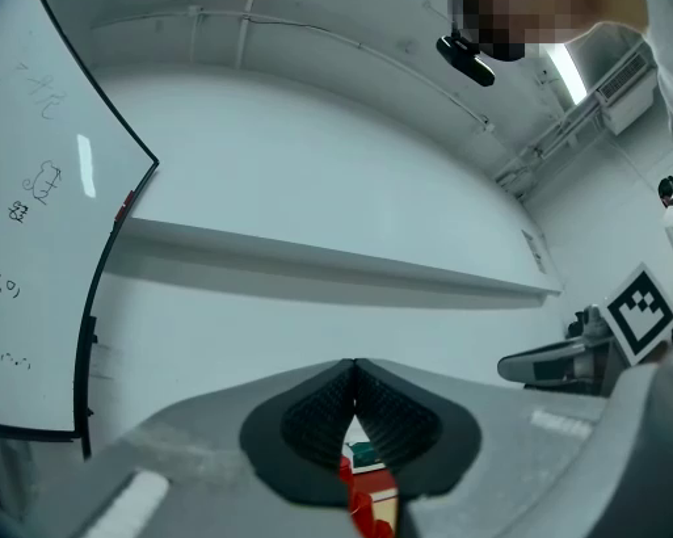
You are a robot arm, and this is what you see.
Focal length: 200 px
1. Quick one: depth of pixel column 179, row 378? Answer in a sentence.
From the lens, pixel column 179, row 378 is about 49.2 centimetres away.
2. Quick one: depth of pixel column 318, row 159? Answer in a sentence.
From the lens, pixel column 318, row 159 is about 86.0 centimetres away.
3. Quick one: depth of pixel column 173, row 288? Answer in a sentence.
From the lens, pixel column 173, row 288 is about 59.1 centimetres away.
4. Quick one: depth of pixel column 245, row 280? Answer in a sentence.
From the lens, pixel column 245, row 280 is about 69.8 centimetres away.
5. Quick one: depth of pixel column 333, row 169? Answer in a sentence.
From the lens, pixel column 333, row 169 is about 86.5 centimetres away.
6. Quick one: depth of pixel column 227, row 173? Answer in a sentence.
From the lens, pixel column 227, row 173 is about 65.5 centimetres away.
